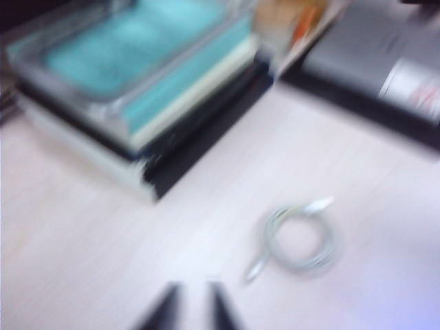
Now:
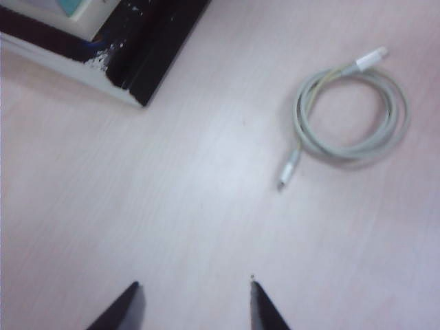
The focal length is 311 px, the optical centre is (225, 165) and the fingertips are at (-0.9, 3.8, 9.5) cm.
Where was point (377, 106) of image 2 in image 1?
[321, 236]
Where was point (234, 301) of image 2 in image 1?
out of view
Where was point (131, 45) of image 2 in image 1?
[163, 158]
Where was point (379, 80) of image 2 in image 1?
[324, 219]
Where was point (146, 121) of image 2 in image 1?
[154, 212]
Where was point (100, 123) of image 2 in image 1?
[118, 206]
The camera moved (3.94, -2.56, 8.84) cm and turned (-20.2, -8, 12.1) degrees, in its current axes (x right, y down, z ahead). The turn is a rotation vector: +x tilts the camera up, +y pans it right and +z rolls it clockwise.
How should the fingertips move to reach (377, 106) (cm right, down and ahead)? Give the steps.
Match in image 1: (321, 236)
Lens distortion: small
Without the rotation = (321, 236) rotated by (20.2, 8, -12.1) degrees = (372, 99)
Disparity in y = 99 − 106 = -7 px, too small to triangulate
Depth ≈ 24.0 cm
Right of the camera = (x − centre x) × depth ÷ focal length = (377 − 225) × 24.0 ÷ 311 = 11.7 cm
Down from the camera = (y − centre y) × depth ÷ focal length = (106 − 165) × 24.0 ÷ 311 = -4.6 cm
From the fingertips = (right, down, depth) − fingertips = (11.7, -4.6, 24.0) − (-0.9, 3.8, 9.5) = (12.6, -8.4, 14.5) cm
Between the fingers? no
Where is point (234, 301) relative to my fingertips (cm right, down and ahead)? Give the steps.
Match in image 1: out of view, so can't triangulate
Depth ≈ 21.3 cm
Right of the camera = (x − centre x) × depth ÷ focal length = (234 − 225) × 21.3 ÷ 311 = 0.6 cm
Down from the camera = (y − centre y) × depth ÷ focal length = (301 − 165) × 21.3 ÷ 311 = 9.3 cm
From the fingertips = (right, down, depth) − fingertips = (0.6, 9.3, 21.3) − (-0.9, 3.8, 9.5) = (1.5, 5.5, 11.8) cm
Between the fingers? no
